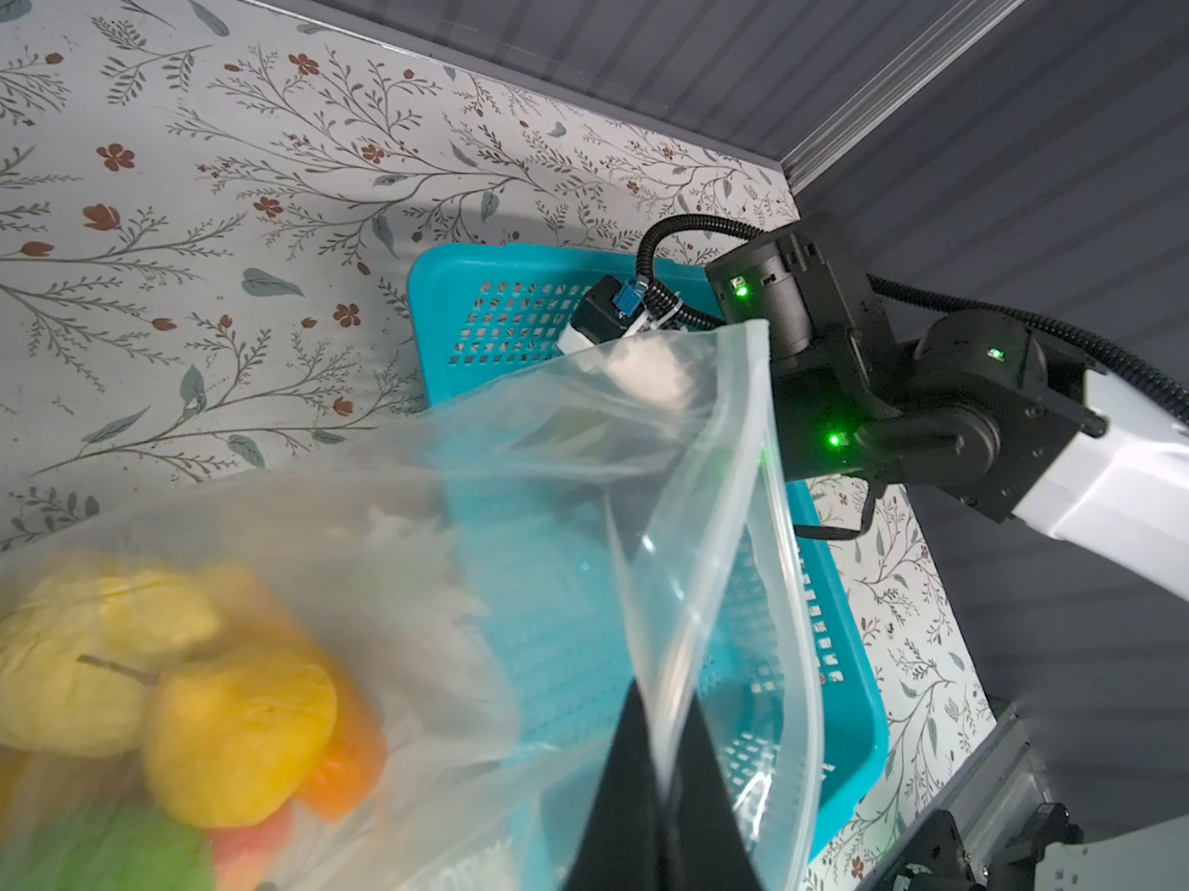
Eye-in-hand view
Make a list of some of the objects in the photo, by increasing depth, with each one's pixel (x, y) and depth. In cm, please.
yellow fruit: [229, 738], 19.9 cm
red fruit: [242, 858], 20.6 cm
blue plastic basket: [480, 315], 36.3 cm

